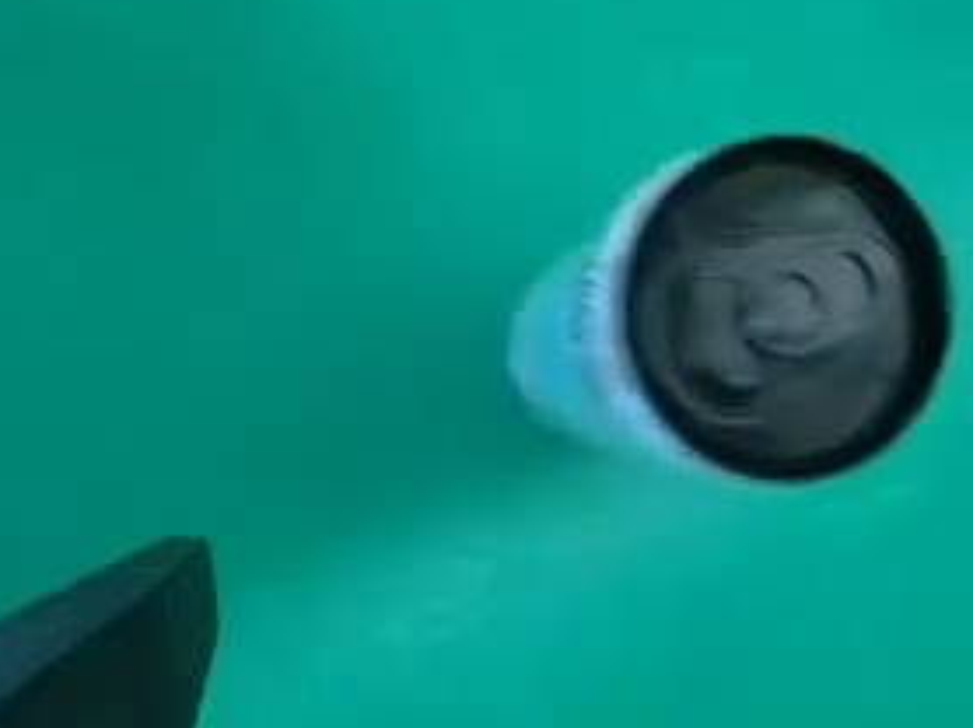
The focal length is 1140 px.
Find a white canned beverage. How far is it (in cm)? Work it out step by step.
Pixel: (729, 341)
Opposite edges: (702, 467), (770, 138)
Size in the image = sqrt((770 - 702)^2 + (467 - 138)^2) = 336 px
Real size ≈ 5.6 cm
Distance from the camera = focal length * real size / size in the image = 1140 * 5.6 / 336 = 19.0 cm
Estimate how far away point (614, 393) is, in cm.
18.9
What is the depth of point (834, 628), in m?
0.34
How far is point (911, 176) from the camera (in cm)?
34.4
